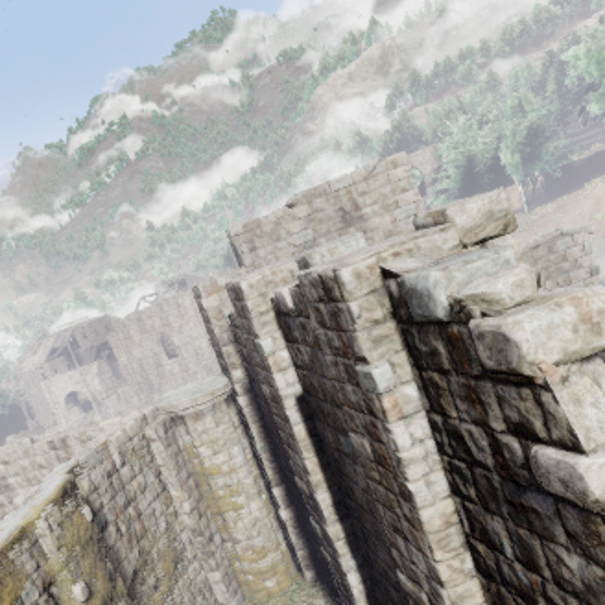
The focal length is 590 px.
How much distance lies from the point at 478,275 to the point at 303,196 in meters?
16.3

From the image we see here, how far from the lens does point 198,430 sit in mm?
14933

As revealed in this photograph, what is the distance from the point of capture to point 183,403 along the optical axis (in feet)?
47.7

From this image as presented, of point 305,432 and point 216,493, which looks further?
point 216,493

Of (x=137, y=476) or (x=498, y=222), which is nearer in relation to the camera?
(x=498, y=222)

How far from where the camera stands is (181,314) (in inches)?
2248

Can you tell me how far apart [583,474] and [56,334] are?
7771 centimetres

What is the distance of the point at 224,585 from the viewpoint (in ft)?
48.4

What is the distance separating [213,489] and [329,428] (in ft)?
22.3

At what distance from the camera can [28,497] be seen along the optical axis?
1044 centimetres

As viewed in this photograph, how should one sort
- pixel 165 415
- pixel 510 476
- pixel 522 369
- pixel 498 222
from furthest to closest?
pixel 165 415 > pixel 498 222 > pixel 510 476 > pixel 522 369

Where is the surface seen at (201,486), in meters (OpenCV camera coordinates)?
(-2.73, 5.01, 15.33)

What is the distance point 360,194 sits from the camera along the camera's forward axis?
21.6m

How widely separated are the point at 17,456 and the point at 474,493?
14244 mm

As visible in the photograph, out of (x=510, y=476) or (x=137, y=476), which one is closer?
(x=510, y=476)

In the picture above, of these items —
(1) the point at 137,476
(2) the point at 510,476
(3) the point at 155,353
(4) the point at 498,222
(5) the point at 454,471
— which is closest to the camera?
(2) the point at 510,476

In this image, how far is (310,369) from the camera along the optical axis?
9.48 m

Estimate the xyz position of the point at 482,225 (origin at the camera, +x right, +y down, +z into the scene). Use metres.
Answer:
(1.82, -0.73, 6.87)

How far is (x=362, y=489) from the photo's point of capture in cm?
916

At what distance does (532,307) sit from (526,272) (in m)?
0.49

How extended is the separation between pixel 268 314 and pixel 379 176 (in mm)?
12638

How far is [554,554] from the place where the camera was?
502 centimetres

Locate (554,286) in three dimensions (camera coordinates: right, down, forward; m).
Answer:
(9.05, -0.30, 24.24)
